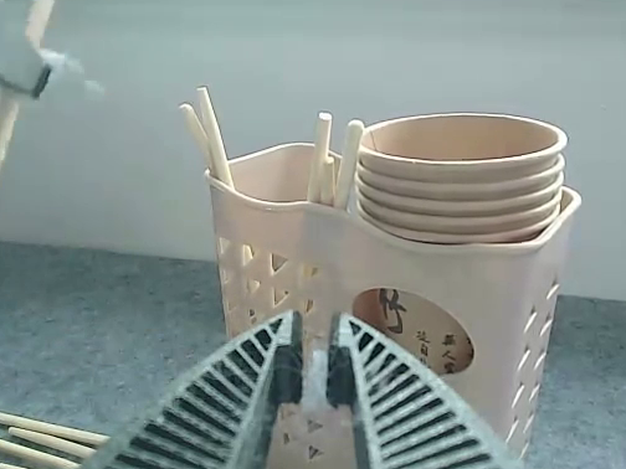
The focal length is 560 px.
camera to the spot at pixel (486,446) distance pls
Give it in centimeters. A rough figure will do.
The spot at pixel (486,446) sits about 9 centimeters away.
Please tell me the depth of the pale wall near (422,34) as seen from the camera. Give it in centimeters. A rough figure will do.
The depth is 42 centimeters.
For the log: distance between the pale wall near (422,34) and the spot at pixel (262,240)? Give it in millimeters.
It comes to 261 millimeters.
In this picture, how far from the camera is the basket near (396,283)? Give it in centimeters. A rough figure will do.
Looks like 20 centimeters.
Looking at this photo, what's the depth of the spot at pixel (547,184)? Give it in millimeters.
The spot at pixel (547,184) sits about 174 millimeters away.
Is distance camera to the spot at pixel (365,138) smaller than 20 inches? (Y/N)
Y.
